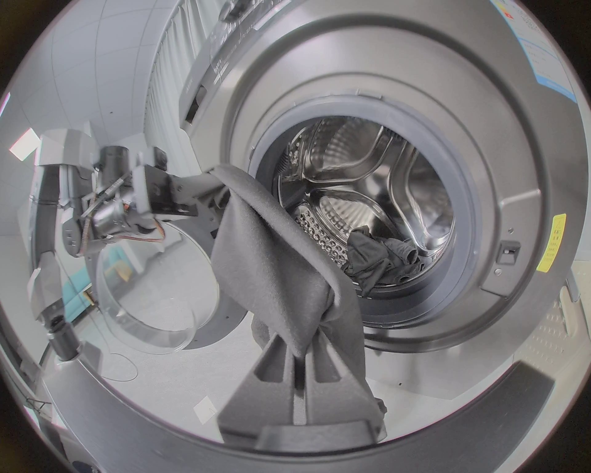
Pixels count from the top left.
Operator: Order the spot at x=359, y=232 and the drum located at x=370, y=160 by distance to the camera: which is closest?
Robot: the spot at x=359, y=232
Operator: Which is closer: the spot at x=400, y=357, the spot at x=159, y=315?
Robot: I'd say the spot at x=400, y=357.
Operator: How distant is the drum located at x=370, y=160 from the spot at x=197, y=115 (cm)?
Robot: Best guess: 40.1 centimeters.
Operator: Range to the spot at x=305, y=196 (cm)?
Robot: 55.4 centimeters or so.
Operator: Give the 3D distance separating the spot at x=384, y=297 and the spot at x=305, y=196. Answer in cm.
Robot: 40.9 centimeters
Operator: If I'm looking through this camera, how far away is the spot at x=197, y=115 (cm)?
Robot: Its depth is about 23.5 centimeters.
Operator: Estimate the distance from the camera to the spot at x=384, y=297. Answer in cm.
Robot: Around 25.5 centimeters.
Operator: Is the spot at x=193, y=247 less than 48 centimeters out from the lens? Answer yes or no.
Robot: yes
